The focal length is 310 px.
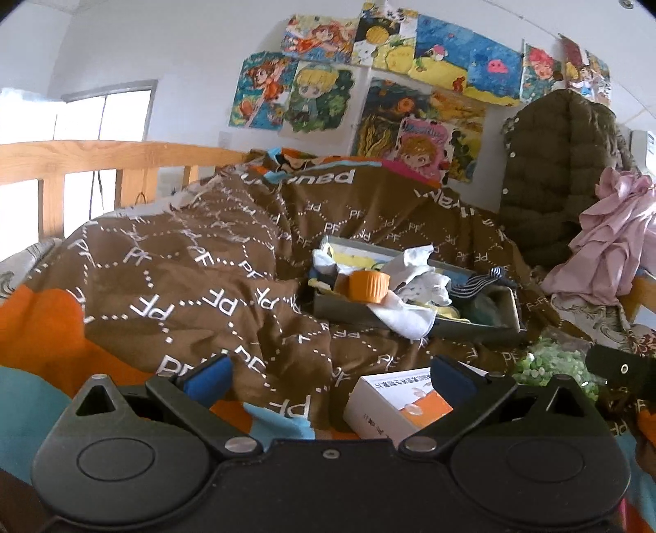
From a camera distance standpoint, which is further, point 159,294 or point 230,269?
point 230,269

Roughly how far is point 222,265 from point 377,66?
1.178 m

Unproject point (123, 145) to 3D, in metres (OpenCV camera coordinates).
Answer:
(-0.370, -0.243, 0.410)

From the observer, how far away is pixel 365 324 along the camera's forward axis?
40.5 centimetres

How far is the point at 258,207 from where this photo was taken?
25.58 inches

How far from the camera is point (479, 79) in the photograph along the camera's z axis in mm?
1006

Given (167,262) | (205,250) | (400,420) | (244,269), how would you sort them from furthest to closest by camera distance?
1. (244,269)
2. (205,250)
3. (167,262)
4. (400,420)

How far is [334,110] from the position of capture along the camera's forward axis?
1133 mm

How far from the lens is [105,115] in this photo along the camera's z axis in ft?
3.885

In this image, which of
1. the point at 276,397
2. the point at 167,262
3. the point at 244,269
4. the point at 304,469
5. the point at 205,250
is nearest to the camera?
the point at 304,469

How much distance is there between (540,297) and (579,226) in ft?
1.053

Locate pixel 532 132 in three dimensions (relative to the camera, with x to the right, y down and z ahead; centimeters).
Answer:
(68.5, -51.4, 79.0)

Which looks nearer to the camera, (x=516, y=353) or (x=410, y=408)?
(x=410, y=408)

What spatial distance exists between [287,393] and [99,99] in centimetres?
198.6

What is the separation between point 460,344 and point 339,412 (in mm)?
248

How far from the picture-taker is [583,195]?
2.072 ft

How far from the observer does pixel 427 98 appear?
107.5cm

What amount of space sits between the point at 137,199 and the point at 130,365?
47.0 centimetres

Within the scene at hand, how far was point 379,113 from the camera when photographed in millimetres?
1120

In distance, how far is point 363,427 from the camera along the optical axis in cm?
21.9

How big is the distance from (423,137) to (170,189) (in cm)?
110.9

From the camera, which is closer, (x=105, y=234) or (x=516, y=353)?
(x=105, y=234)

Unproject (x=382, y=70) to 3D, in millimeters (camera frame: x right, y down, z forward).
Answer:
(213, -892, 1052)
